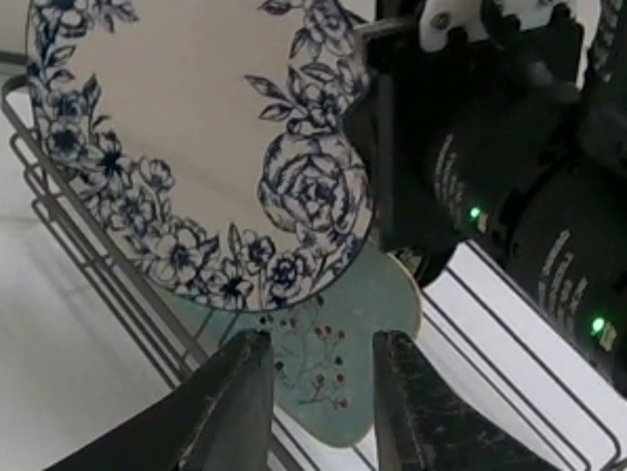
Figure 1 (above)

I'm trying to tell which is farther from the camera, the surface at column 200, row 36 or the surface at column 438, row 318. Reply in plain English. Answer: The surface at column 438, row 318 is the more distant one.
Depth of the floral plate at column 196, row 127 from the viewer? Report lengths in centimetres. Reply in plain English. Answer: I'd estimate 42.5 centimeters.
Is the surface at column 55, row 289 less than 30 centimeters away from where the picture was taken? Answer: no
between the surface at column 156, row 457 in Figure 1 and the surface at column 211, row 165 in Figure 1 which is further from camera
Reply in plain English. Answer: The surface at column 211, row 165 in Figure 1, it's more distant.
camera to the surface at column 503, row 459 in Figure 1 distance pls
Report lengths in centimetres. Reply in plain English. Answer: The surface at column 503, row 459 in Figure 1 sits about 8.3 centimeters away.
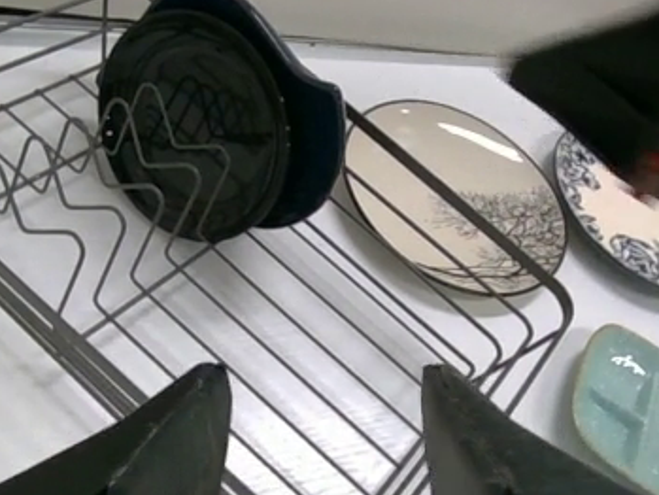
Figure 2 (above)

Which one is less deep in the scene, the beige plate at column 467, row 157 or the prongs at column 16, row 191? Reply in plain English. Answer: The prongs is in front.
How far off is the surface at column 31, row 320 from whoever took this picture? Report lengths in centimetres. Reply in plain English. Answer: Maybe 44.2 centimeters.
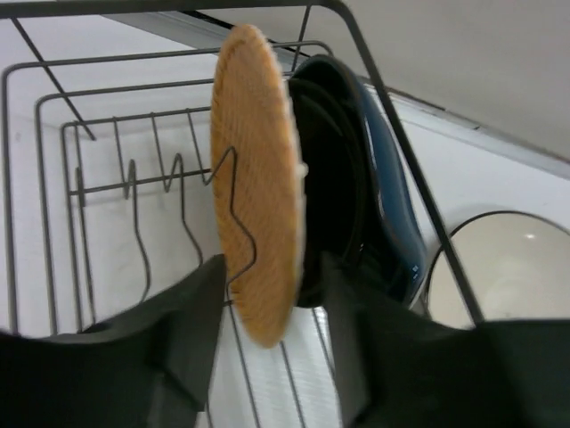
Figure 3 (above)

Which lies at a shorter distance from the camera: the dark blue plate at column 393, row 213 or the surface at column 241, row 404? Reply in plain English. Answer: The dark blue plate at column 393, row 213.
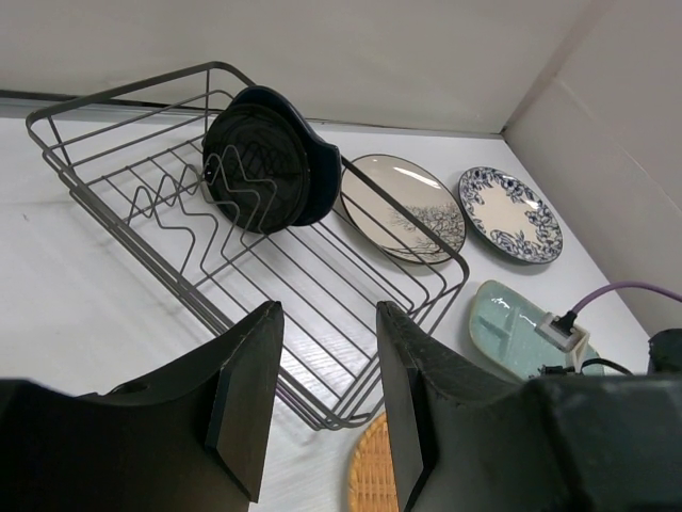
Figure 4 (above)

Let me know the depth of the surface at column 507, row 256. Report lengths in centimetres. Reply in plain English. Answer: It's 69.0 centimeters away.
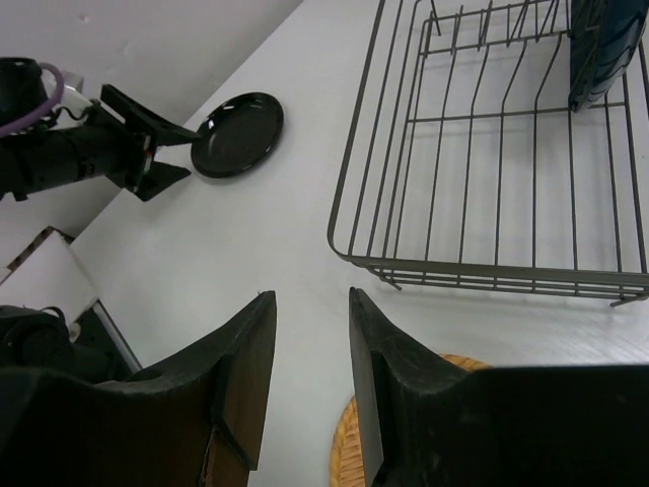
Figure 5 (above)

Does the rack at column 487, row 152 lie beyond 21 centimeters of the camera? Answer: yes
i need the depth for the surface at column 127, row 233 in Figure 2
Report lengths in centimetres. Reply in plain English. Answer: 50.7 centimeters from the camera.
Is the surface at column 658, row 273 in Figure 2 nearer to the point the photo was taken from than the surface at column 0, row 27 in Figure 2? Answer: no
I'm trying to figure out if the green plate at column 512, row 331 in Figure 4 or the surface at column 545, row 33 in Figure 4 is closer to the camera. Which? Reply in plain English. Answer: The green plate at column 512, row 331 in Figure 4 is nearer.
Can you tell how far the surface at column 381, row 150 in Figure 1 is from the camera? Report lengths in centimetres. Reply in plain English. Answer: It's about 27.2 centimeters away.
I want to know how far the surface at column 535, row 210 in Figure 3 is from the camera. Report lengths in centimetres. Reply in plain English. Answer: 37.1 centimeters or so.
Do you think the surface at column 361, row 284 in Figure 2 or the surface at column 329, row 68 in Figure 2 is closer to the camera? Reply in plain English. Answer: the surface at column 361, row 284 in Figure 2
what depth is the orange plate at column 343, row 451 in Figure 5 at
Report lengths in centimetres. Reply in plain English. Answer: It's roughly 32.6 centimeters from the lens.
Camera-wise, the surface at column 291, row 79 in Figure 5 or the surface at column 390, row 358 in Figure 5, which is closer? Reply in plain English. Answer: Should be the surface at column 390, row 358 in Figure 5.
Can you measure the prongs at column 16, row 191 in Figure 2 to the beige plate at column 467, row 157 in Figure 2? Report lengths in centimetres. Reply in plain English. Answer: I'd say 39.5 centimeters.
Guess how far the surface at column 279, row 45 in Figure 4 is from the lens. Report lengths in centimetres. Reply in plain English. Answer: Approximately 59.8 centimeters.
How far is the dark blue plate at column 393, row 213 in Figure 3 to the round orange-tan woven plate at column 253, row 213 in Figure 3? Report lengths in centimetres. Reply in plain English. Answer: The distance is about 8.0 centimeters.
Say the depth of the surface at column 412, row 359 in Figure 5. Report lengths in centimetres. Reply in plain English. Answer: Maybe 8.1 centimeters.
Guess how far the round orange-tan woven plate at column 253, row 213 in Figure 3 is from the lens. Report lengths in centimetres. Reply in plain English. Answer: About 20.2 centimeters.
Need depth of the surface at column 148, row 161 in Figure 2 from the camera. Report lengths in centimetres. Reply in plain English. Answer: Depth: 50.6 centimeters.
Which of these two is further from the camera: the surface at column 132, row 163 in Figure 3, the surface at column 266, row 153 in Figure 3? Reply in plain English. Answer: The surface at column 132, row 163 in Figure 3 is the farther one.
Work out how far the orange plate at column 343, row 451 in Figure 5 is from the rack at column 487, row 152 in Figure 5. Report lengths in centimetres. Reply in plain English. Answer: roughly 32.0 centimeters
